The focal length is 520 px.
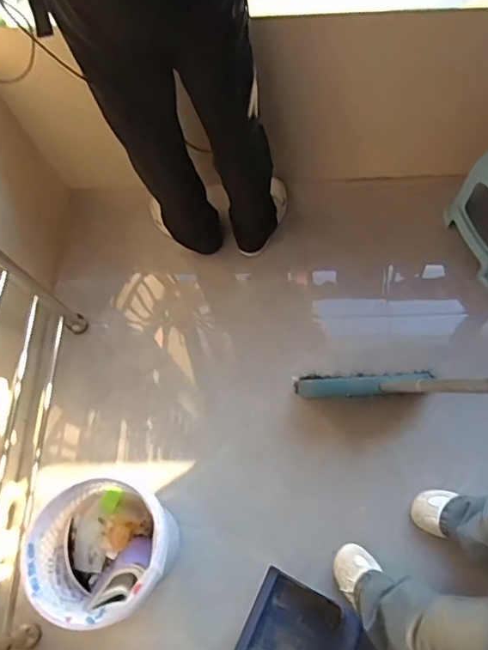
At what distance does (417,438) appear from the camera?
1248mm

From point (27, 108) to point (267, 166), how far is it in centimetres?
64.7

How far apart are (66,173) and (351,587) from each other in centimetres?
140.2

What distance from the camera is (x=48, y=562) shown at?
3.583 ft

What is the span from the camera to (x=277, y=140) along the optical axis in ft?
4.76

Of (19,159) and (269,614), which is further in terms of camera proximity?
(19,159)

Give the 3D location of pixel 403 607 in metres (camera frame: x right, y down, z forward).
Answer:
(0.303, 0.529, 0.946)

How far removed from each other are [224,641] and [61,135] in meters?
1.39

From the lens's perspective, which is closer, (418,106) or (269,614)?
(269,614)

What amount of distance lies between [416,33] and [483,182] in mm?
376

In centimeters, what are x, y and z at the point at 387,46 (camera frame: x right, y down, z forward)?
(33.5, -64.1, 114.4)

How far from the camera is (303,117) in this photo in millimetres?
1375

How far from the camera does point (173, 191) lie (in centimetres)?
135.2

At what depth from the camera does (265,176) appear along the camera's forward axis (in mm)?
1343

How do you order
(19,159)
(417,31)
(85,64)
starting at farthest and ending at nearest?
(19,159)
(417,31)
(85,64)

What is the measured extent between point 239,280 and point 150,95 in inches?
32.27

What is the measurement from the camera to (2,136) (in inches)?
57.87

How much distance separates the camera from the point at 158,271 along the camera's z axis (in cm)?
222.6

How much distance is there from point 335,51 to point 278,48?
13.1 cm

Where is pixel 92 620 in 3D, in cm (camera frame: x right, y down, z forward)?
(-26.6, 53.7, 100.1)

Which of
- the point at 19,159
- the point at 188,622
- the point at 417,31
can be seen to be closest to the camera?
the point at 417,31

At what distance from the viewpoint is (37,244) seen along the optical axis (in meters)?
1.78

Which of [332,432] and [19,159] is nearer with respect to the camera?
[332,432]
